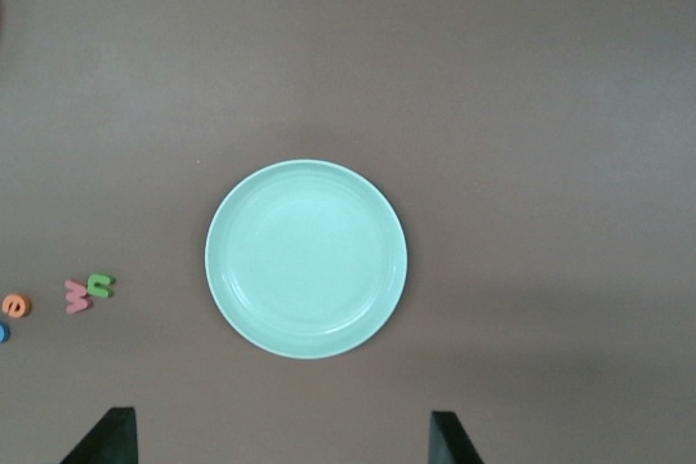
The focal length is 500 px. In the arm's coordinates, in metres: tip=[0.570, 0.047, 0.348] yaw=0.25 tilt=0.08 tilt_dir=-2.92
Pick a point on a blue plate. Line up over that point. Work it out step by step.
Blue plate: at (307, 241)
Going straight down, the gripper lands at: (333, 260)
Gap right in the image: about -0.026 m
Gap up in the image: about 0.019 m
Image right, in the arm's axes = (cos(yaw), sin(yaw)) = (cos(0.25), sin(0.25)) = (0.969, 0.247)
Image up, in the arm's axes = (-sin(yaw), cos(yaw)) = (-0.247, 0.969)
Move = gap right * image right + gap up * image up = -0.026 * (0.969, 0.247) + 0.019 * (-0.247, 0.969) = (-0.030, 0.012) m
Goal = tip + move = (0.570, 0.047) + (-0.030, 0.012) = (0.540, 0.059) m
Length of the move = sqrt((-0.030)^2 + 0.012^2) = 0.032 m
Lined up already (within 0.02 m)? 0.032 >= 0.02, so no
